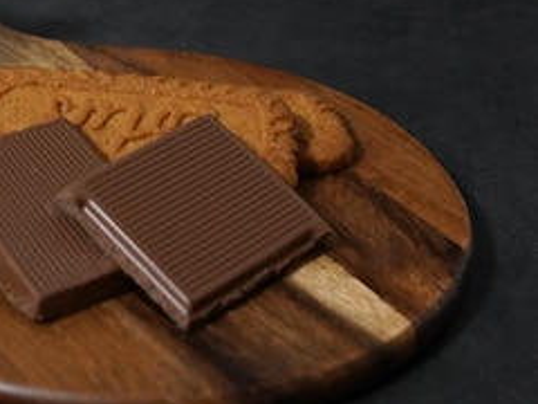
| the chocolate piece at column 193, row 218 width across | 4.0 cm |
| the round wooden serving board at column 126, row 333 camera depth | 44.5 cm |
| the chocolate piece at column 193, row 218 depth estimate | 46.0 cm |
